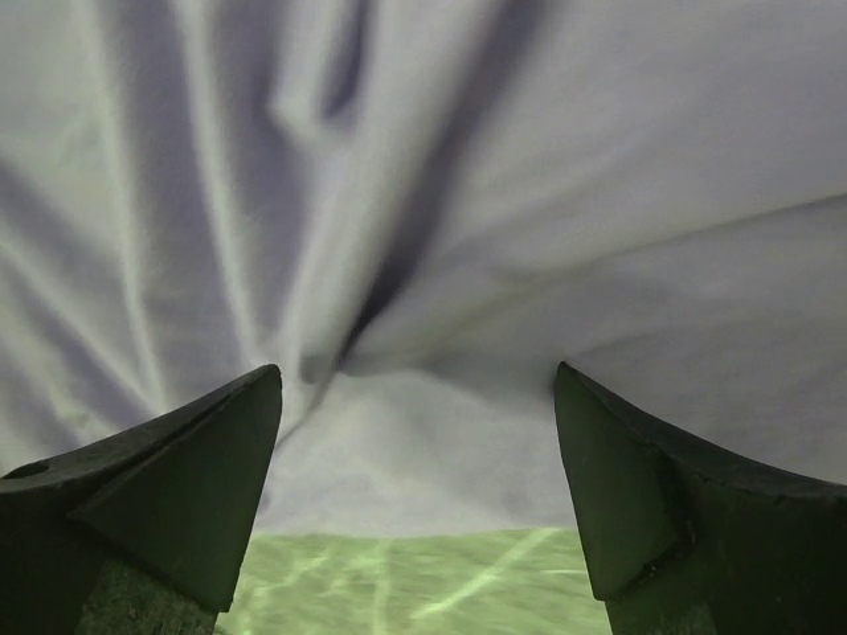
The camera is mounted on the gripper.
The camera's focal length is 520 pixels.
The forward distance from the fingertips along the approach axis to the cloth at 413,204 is 1.3 inches.
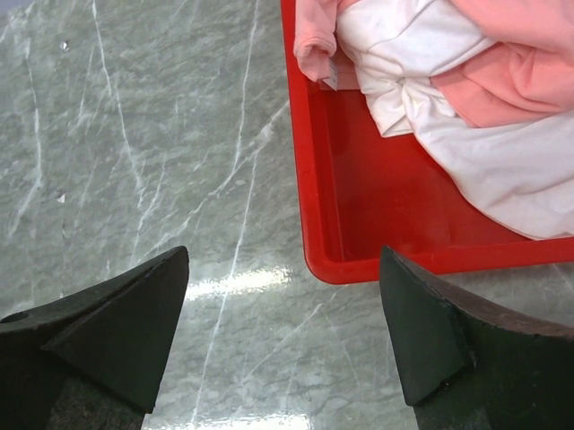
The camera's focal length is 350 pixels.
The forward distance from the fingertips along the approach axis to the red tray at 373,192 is 5.0 inches.
